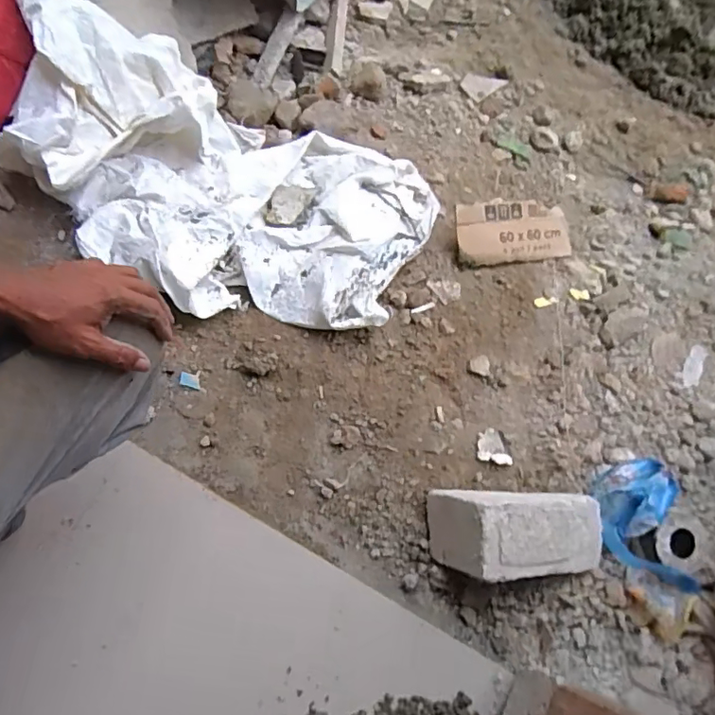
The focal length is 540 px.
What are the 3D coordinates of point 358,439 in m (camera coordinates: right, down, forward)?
(-0.001, 0.122, 0.801)

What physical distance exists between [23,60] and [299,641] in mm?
912

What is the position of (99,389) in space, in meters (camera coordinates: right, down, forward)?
(-0.236, 0.029, 0.473)

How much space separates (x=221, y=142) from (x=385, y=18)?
0.53 metres

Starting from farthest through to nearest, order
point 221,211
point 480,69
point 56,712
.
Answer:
point 480,69, point 221,211, point 56,712

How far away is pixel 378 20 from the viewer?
46.39 inches

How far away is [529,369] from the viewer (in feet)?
2.87

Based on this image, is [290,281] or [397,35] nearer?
[290,281]

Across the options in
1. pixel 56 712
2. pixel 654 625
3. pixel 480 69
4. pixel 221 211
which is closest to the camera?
pixel 56 712

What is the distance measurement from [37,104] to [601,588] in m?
1.04

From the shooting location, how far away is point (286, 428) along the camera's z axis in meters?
0.80

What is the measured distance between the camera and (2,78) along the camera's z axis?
0.77 meters

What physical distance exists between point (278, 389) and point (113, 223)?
1.176 ft

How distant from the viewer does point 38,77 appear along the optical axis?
2.490 ft

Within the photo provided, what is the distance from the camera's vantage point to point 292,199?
35.23 inches

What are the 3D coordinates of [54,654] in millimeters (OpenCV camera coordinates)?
(-372, 366, 609)

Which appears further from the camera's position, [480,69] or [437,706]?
[480,69]

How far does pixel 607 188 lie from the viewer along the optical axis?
109.3 cm

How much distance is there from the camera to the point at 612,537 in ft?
2.53

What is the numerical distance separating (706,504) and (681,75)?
0.91m

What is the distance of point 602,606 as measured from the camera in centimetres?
74.7

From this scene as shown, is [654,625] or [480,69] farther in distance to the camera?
[480,69]

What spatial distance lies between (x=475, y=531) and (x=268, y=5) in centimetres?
100.1
